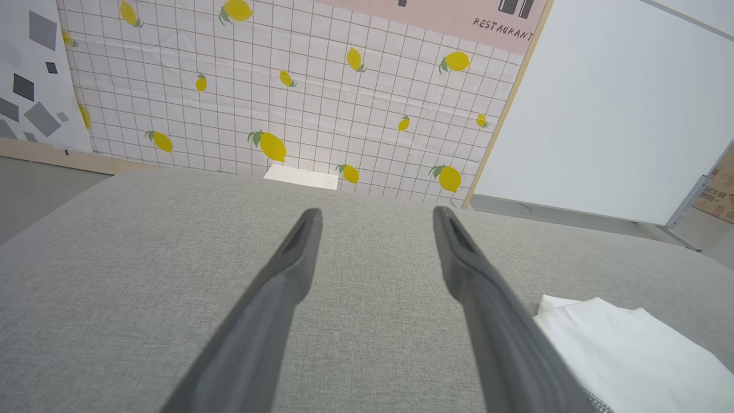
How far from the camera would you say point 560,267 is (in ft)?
1.134

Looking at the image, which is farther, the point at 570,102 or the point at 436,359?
the point at 570,102

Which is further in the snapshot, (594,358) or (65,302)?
(594,358)

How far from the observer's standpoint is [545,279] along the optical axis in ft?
1.041

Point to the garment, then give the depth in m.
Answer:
[625,345], 0.252 m

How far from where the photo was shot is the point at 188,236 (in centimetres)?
27.7

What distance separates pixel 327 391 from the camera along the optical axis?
0.586 ft

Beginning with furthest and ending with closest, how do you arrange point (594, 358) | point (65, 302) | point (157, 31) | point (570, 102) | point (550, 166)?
1. point (550, 166)
2. point (570, 102)
3. point (157, 31)
4. point (594, 358)
5. point (65, 302)

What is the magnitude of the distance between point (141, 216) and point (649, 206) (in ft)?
6.115

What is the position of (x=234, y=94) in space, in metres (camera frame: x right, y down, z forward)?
(-0.382, -0.293, 0.803)

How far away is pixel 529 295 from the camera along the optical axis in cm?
28.8

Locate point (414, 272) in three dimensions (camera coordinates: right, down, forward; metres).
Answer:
(0.049, 0.079, 0.285)

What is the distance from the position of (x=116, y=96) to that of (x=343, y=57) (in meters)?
0.683

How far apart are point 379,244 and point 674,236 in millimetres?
1733

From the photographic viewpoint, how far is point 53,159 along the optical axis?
35.47 inches

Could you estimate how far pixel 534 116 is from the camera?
1050mm

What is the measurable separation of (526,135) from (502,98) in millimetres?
344

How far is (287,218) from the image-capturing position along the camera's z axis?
1.079ft
